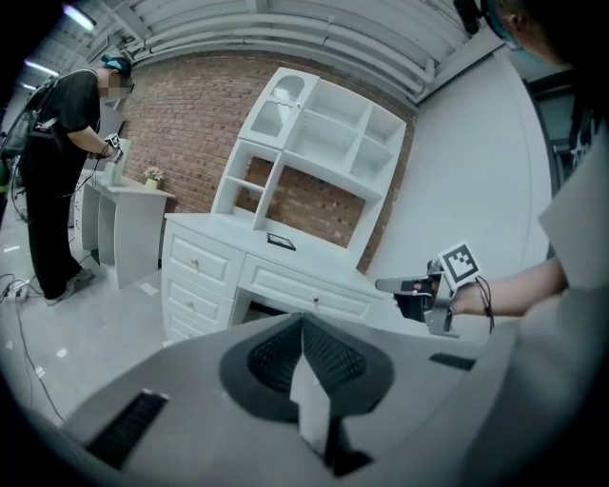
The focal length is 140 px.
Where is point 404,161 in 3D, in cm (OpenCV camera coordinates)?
(100.1, -80.8, 111.3)

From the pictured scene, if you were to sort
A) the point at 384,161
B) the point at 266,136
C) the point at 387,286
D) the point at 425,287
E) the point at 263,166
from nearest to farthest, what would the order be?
the point at 425,287 < the point at 387,286 < the point at 266,136 < the point at 384,161 < the point at 263,166

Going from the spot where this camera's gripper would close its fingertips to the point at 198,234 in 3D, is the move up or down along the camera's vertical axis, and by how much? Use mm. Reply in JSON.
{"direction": "up", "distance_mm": 89}

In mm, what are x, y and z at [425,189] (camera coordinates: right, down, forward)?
(932, -409, 850)

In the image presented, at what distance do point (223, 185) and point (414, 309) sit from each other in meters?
1.018

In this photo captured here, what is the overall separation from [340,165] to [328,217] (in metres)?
0.427

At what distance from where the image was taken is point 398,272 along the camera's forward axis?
91.9 centimetres

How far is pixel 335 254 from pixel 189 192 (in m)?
1.364

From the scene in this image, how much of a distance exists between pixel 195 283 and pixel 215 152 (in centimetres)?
109.7

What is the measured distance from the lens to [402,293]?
8.77 inches

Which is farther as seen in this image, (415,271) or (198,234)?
(415,271)

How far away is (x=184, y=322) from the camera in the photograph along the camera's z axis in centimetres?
54.5

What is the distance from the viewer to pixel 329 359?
75mm

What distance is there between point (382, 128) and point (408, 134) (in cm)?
49.8

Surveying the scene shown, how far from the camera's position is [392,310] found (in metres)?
0.790

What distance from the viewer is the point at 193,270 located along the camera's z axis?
50.1cm

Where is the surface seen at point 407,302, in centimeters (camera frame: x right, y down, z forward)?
(21.0, 11.9, 23.7)

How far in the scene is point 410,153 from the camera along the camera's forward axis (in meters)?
1.090

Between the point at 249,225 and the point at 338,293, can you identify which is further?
the point at 249,225

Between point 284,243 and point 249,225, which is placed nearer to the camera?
point 284,243

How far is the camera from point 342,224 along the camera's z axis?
1.186 metres

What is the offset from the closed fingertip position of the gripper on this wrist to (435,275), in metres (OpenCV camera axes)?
(0.217, 0.000, 0.079)

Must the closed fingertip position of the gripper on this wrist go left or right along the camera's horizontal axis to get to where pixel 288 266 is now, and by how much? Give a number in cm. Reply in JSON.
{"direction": "left", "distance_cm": 5.8}

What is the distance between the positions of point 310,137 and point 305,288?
108.1cm

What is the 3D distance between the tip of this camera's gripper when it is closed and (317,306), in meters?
0.495

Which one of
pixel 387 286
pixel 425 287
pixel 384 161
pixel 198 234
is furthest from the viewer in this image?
pixel 384 161

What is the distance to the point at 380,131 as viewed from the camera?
0.946m
